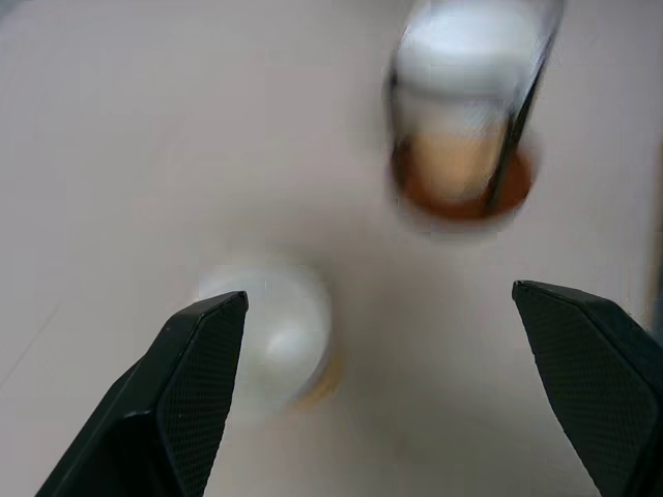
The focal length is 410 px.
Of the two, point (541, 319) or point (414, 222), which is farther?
point (414, 222)

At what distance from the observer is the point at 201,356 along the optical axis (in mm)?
75

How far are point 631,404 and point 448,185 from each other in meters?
0.216

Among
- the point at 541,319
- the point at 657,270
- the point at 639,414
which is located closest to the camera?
the point at 639,414

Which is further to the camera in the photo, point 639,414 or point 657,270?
point 657,270

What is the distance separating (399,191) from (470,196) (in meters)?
0.050

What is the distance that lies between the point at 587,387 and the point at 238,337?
74mm

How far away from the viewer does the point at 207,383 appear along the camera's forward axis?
3.03 inches

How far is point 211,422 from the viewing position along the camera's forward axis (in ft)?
0.256

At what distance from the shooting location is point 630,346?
0.218 feet

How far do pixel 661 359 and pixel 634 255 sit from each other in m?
0.238

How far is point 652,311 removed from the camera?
23.8 centimetres

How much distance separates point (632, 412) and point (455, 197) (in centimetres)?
22.4

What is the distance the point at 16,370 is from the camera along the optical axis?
0.985 feet

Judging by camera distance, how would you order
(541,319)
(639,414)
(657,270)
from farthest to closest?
(657,270) → (541,319) → (639,414)

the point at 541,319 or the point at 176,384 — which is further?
the point at 541,319

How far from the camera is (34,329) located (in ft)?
1.021

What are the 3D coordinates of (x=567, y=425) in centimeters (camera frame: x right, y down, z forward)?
(4.8, 3.6, 8.2)

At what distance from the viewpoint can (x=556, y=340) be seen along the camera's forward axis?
0.085 meters

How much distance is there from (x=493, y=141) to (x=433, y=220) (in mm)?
72

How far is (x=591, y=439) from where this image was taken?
0.073 meters

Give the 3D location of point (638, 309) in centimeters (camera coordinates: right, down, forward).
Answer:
(18.2, 3.5, 23.9)

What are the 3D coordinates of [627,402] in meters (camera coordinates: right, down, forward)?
(0.047, 0.024, 0.064)
